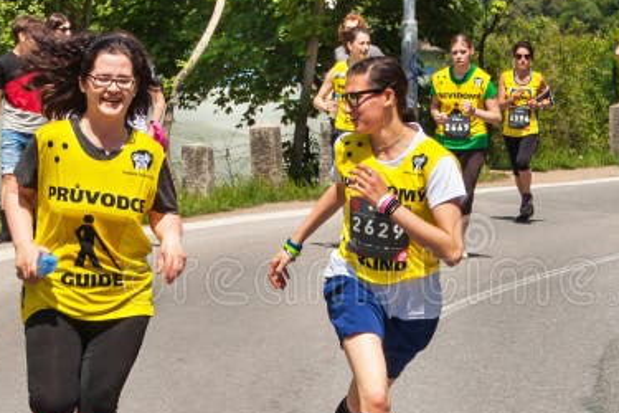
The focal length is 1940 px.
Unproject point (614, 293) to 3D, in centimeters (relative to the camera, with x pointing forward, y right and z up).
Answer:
(1566, 248, -70)

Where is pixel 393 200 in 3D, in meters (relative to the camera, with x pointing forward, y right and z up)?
(6.81, 0.30, 0.02)

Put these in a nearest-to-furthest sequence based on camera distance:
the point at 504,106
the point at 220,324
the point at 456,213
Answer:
the point at 456,213
the point at 220,324
the point at 504,106

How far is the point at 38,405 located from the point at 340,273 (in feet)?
4.15

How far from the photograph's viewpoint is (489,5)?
3383 centimetres

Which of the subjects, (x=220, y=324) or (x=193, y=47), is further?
(x=193, y=47)

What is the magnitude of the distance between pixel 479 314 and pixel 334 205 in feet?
22.5

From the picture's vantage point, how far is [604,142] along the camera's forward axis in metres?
31.6

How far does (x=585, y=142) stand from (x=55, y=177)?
24731 millimetres

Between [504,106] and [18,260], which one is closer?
[18,260]

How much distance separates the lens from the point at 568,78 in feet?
104

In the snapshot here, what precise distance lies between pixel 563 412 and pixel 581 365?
1618mm

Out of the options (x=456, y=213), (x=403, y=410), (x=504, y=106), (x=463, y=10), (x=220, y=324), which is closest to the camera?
(x=456, y=213)

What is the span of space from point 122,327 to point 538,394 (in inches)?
172

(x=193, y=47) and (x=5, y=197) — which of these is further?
(x=193, y=47)

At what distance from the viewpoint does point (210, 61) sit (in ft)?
95.5

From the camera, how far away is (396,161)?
718cm

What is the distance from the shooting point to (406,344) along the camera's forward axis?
7336mm

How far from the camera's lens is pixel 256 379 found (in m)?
11.4

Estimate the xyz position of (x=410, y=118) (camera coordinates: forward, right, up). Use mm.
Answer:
(7257, 378, 331)

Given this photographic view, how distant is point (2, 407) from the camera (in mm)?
10283

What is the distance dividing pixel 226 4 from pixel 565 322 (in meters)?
15.9

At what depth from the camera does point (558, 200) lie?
897 inches
